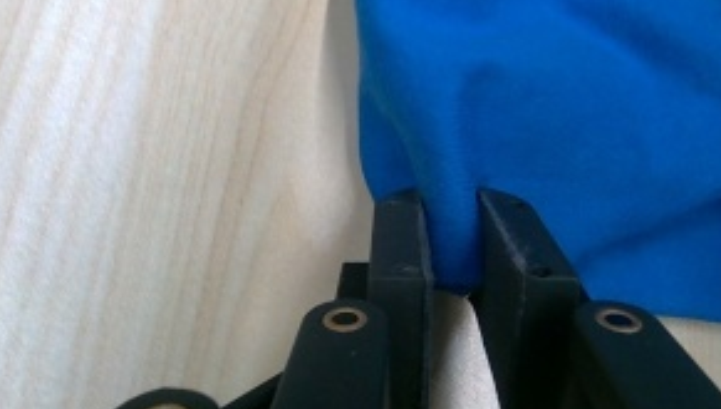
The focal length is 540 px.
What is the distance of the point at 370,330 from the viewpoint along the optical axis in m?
0.066

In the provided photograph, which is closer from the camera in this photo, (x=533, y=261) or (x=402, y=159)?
(x=533, y=261)

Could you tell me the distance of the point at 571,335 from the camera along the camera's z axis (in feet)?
0.223

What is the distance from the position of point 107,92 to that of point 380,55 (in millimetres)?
60

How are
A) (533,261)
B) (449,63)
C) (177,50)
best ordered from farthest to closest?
(177,50) → (449,63) → (533,261)

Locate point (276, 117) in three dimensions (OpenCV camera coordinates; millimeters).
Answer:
(-18, -19, 119)

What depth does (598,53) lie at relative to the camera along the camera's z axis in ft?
0.355

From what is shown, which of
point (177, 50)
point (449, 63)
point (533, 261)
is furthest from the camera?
point (177, 50)

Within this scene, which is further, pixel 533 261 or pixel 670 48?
pixel 670 48

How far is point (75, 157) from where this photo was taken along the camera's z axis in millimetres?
114

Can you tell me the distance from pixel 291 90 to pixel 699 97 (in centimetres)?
8.8

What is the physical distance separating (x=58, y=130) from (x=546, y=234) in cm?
9.8

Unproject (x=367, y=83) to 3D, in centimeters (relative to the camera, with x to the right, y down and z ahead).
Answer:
(0.2, -2.6, 11.5)

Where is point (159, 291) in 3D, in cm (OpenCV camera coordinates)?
(-4.0, 1.7, 11.0)

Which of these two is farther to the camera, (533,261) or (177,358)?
(177,358)

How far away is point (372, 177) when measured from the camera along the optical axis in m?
0.115

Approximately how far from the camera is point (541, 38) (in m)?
0.107

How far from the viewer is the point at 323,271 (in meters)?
0.114

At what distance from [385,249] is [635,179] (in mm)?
54

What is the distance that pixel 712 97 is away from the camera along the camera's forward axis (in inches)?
4.24

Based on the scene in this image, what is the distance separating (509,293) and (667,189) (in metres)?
0.047

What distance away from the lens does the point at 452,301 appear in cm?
10.5

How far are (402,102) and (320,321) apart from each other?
4.4 cm
